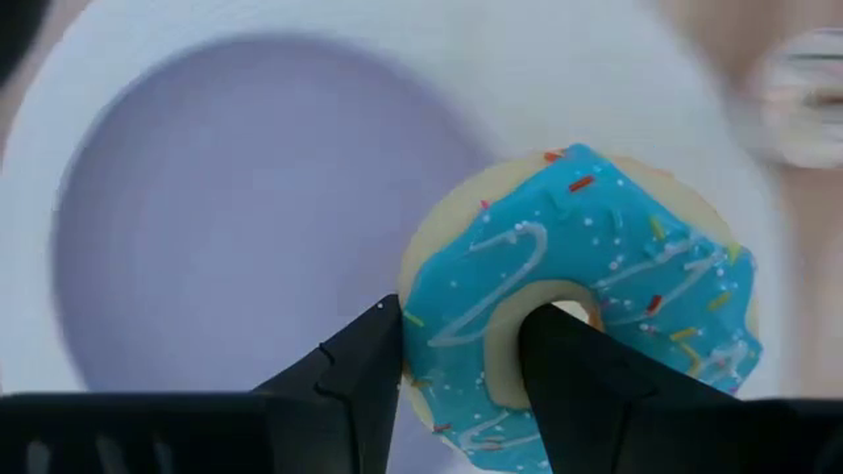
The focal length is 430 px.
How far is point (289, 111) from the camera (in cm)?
17.5
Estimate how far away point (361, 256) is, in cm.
17.8
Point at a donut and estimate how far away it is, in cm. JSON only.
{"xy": [574, 225], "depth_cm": 7.6}
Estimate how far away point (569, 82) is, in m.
0.165
